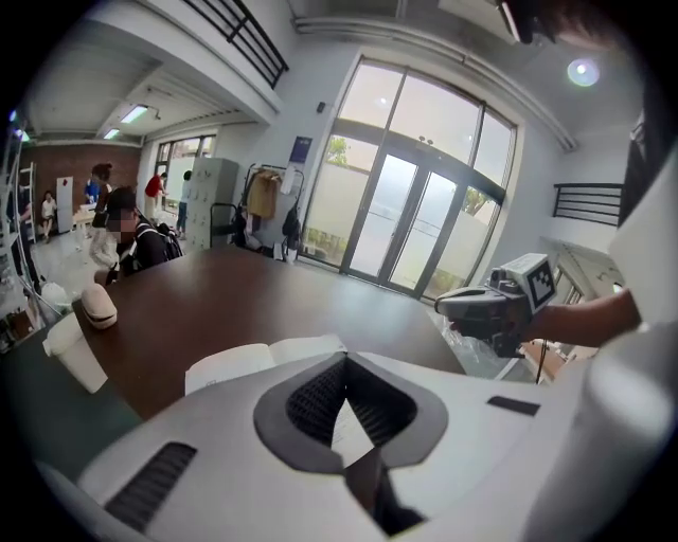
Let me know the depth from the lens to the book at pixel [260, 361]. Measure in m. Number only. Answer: 0.27
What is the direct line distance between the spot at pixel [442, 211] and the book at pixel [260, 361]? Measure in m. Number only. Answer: 3.29
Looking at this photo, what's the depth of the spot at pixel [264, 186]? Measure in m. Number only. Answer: 2.27
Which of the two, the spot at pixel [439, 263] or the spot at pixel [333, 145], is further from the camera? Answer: spot at pixel [439, 263]
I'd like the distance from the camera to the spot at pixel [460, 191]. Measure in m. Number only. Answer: 2.37
